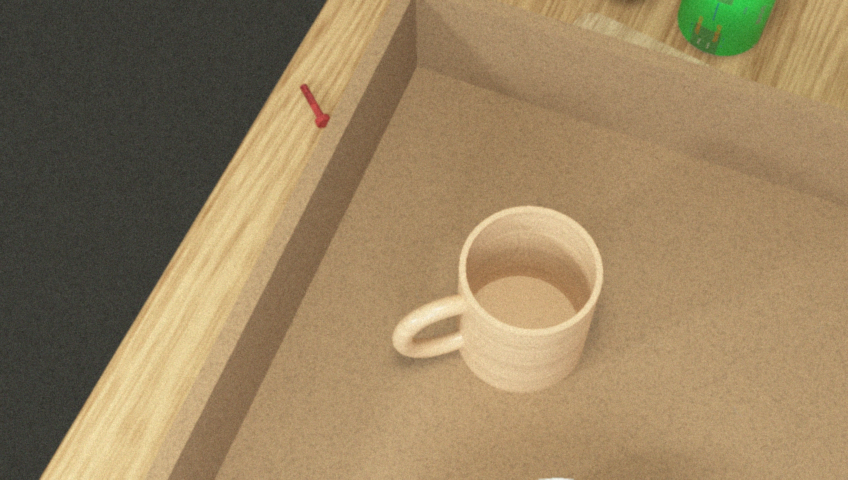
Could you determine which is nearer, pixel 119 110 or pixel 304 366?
pixel 304 366

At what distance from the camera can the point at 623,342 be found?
2.134 feet

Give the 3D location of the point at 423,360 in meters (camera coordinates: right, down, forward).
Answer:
(0.000, 0.064, 0.646)

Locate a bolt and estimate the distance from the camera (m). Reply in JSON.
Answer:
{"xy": [315, 107], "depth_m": 0.716}

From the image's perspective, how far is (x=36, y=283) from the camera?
1.442m

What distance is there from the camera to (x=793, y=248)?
676 millimetres

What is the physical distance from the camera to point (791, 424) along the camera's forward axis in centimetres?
62.9

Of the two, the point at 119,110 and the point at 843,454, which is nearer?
the point at 843,454

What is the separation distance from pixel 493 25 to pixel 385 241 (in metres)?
0.134

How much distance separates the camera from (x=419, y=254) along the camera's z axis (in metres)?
0.675

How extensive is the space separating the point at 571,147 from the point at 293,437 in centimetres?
23.4

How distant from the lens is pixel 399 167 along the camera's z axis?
2.300 feet

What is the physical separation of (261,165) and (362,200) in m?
0.065

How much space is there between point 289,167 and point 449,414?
178 mm

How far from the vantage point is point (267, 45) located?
1.600 meters

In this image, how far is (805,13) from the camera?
755 mm

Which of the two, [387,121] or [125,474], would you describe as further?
[387,121]

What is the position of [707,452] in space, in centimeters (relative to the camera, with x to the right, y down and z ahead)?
(14.6, 10.9, 62.2)
